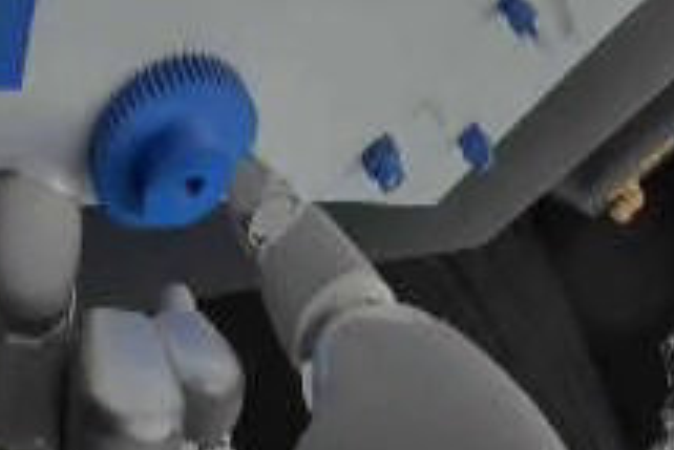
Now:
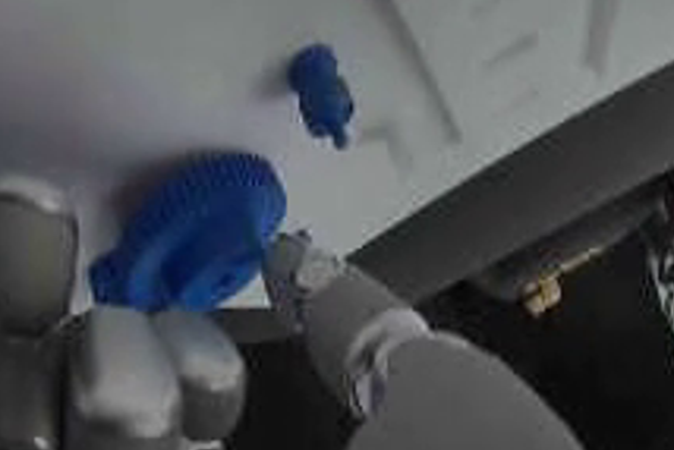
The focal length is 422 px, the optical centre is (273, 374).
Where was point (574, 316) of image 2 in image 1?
[658, 217]
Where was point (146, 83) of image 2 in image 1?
[445, 11]
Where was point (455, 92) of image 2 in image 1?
[574, 5]
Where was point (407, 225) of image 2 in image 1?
[529, 118]
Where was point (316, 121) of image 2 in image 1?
[521, 28]
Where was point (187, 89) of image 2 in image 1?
[458, 15]
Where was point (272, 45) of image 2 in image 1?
out of view
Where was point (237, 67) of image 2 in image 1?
[481, 3]
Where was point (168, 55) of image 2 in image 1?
out of view
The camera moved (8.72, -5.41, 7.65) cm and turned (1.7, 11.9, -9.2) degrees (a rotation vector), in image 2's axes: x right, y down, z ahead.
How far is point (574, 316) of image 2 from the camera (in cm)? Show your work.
Match in image 1: (658, 217)
Lens distortion: too large to triangulate
Depth by eye ≈ 204.6 cm
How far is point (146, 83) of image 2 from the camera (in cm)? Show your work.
Match in image 1: (445, 11)
Lens distortion: too large to triangulate
Depth by eye ≈ 8.4 cm
